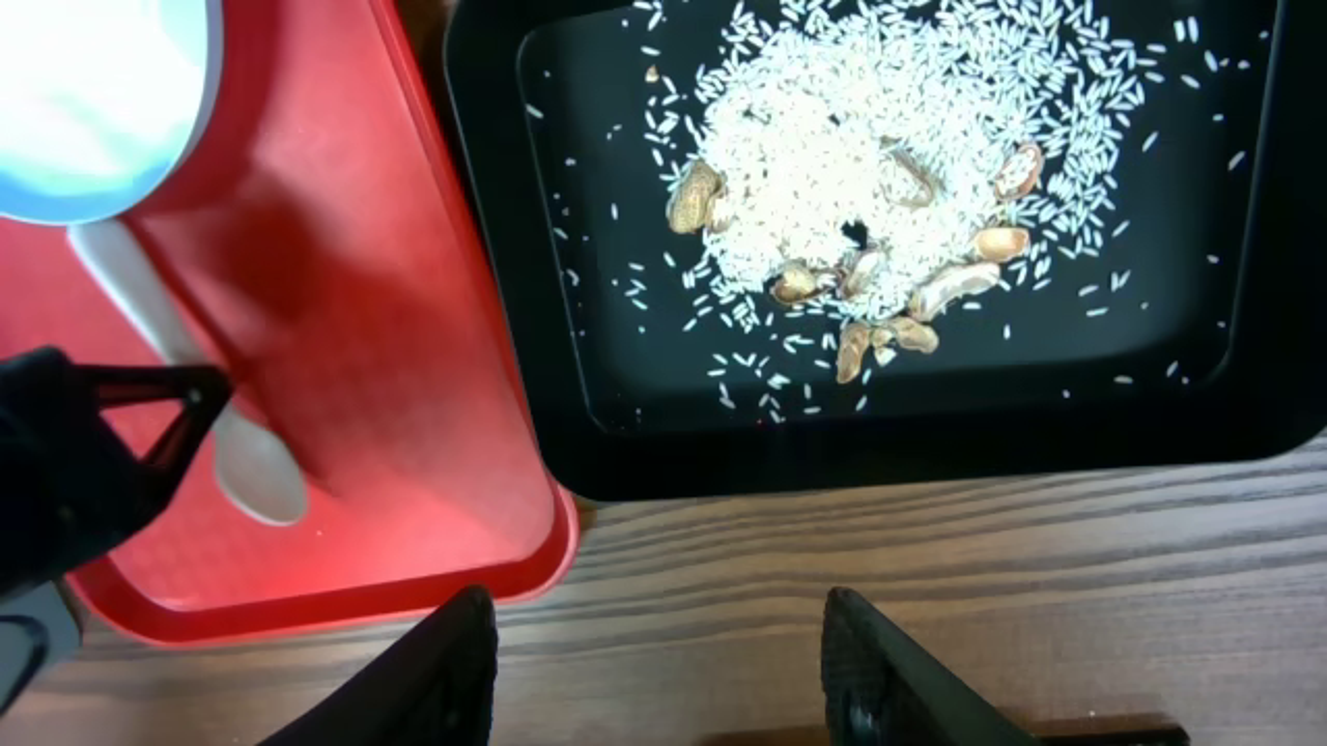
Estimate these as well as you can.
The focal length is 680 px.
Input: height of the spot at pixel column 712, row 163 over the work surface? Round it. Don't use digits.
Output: Zero centimetres.
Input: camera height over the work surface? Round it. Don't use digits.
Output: Twenty-five centimetres.
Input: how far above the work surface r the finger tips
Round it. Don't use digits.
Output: Eighteen centimetres.
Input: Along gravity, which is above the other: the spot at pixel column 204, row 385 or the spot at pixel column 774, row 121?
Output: The spot at pixel column 204, row 385.
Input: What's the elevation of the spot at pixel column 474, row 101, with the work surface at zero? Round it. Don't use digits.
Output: Three centimetres.
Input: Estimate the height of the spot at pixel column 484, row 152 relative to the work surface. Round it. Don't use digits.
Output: Three centimetres.
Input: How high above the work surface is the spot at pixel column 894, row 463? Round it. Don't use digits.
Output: Two centimetres.
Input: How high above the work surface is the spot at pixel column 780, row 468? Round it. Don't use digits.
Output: Two centimetres.
